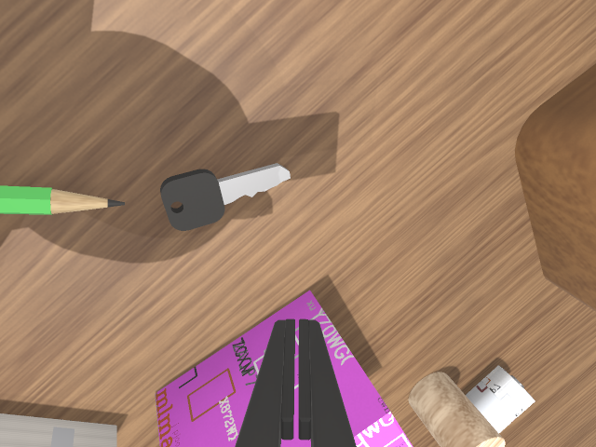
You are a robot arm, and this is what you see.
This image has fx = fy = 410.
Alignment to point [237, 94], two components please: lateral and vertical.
Left by 1.9 cm; up by 4.8 cm.
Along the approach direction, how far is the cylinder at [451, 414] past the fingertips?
6.9 cm.
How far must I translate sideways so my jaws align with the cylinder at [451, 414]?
Right by 7.9 cm.
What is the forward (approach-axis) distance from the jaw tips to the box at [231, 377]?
3.4 cm.
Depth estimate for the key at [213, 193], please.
13.4 cm.
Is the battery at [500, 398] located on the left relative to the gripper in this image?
No.
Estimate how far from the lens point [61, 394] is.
15.2 cm.
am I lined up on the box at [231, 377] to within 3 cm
No.
